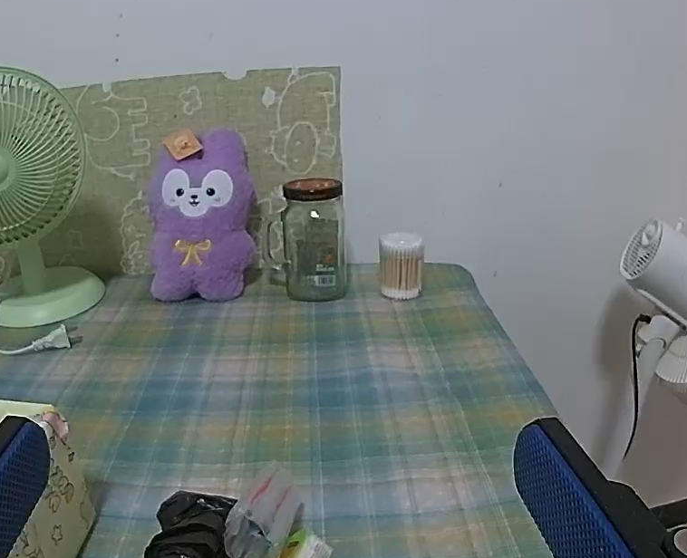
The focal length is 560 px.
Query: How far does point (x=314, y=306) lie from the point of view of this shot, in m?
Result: 0.674
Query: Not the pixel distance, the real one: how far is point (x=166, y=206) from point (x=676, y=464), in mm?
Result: 1135
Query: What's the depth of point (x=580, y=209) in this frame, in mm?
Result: 794
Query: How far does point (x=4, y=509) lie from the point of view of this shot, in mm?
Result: 78
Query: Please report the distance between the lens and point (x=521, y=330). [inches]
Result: 33.7
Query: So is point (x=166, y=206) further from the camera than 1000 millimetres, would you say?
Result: no
